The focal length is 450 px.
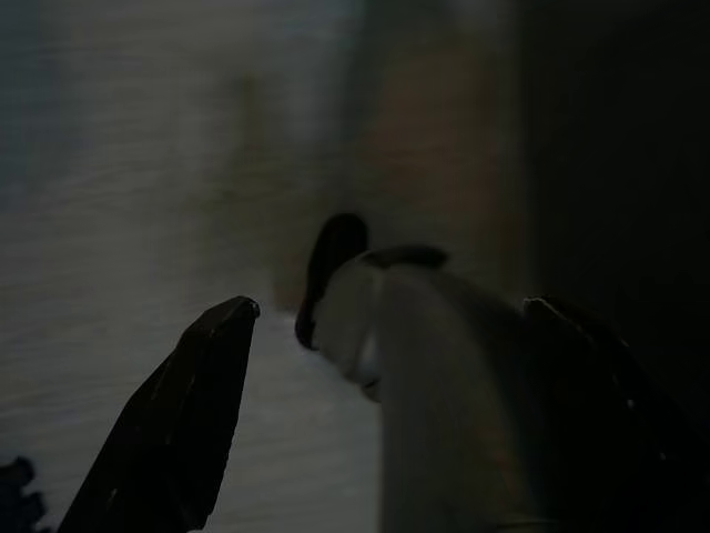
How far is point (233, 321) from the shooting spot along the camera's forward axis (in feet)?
0.311

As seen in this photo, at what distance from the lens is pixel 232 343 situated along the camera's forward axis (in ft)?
0.311

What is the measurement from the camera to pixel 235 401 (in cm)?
9.7

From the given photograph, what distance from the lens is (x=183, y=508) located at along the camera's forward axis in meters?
0.074

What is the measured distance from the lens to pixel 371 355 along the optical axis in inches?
9.79

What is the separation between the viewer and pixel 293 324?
0.593 metres

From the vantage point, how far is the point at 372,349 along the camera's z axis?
236mm

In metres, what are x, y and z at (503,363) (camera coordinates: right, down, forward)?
(0.031, 0.021, 0.097)

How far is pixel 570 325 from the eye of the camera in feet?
0.284

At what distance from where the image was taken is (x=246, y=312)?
0.339ft

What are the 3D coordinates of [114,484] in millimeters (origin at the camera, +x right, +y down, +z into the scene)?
(-34, 31, 63)
